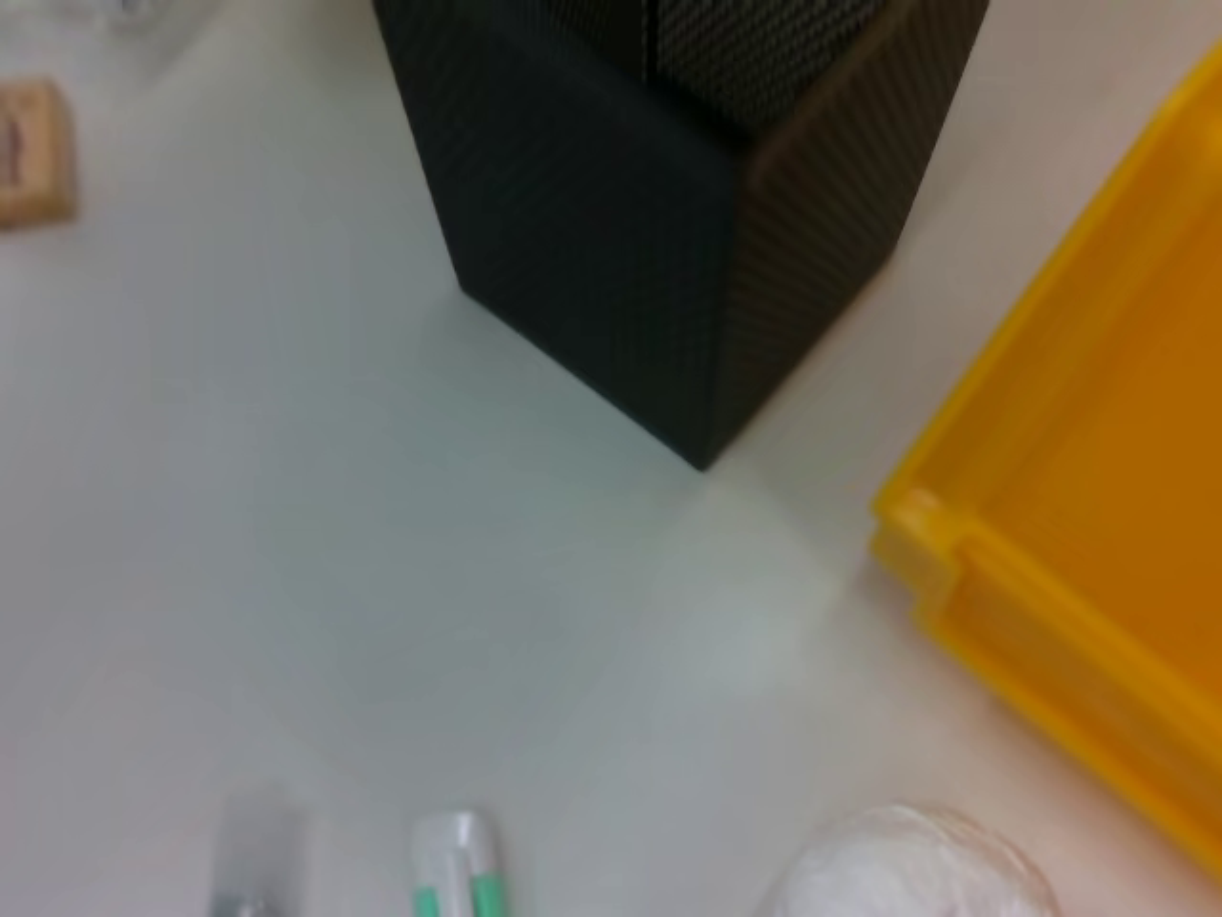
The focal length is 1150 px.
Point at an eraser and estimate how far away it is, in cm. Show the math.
Pixel: (33, 153)
Endpoints: (39, 79), (39, 224)
Span in the image = 224 - 79 = 145 px
Physical span ≈ 3.4 cm
Depth = focal length × physical span / span in the image = 1150 × 3.4 / 145 = 27.0 cm
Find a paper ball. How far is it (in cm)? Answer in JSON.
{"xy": [917, 870], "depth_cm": 21.3}
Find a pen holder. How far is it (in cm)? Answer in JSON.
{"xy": [671, 209], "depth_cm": 16.1}
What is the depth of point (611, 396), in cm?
24.8
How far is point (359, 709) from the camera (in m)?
0.230
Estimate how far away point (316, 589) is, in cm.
23.8
